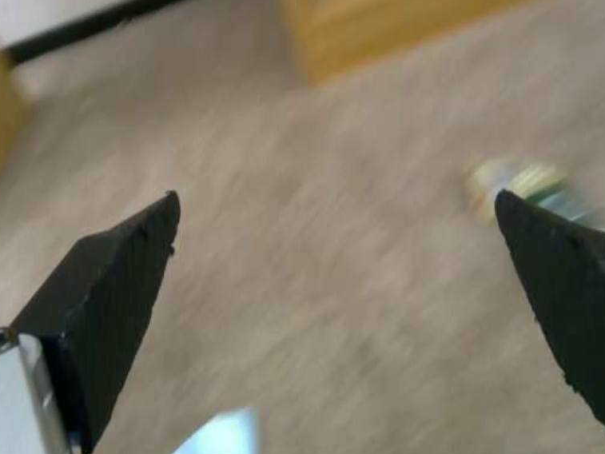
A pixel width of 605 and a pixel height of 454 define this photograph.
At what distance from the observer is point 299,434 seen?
305mm

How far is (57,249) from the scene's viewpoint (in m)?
0.528

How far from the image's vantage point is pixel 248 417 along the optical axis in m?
0.324

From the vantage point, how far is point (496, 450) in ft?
0.872

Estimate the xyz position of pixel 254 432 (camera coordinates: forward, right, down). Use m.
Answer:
(0.316, -0.038, 0.122)

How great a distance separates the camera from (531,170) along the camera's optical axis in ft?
1.292

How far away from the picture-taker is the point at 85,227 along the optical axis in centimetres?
54.3

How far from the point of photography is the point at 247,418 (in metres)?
0.325

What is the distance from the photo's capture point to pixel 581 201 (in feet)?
1.171
